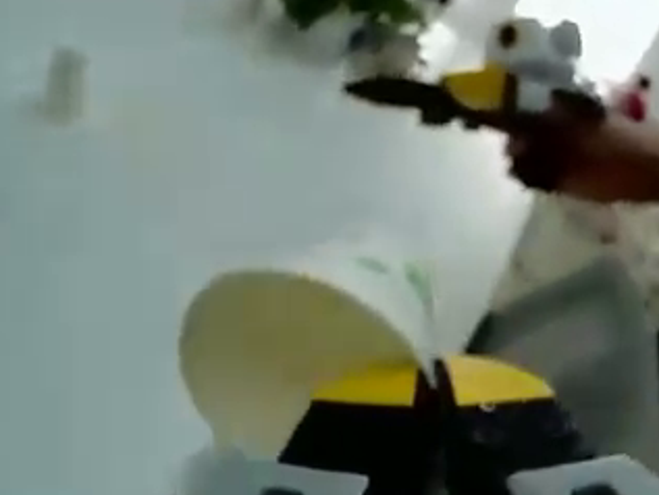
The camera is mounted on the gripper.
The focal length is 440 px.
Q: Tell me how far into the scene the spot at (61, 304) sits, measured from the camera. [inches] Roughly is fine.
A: 12in
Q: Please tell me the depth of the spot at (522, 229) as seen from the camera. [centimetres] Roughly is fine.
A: 66cm
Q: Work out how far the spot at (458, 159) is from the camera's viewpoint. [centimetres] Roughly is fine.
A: 76cm
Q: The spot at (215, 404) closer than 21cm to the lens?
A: yes
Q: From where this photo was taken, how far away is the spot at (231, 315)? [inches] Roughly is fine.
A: 5in
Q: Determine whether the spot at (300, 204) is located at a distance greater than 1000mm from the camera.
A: no
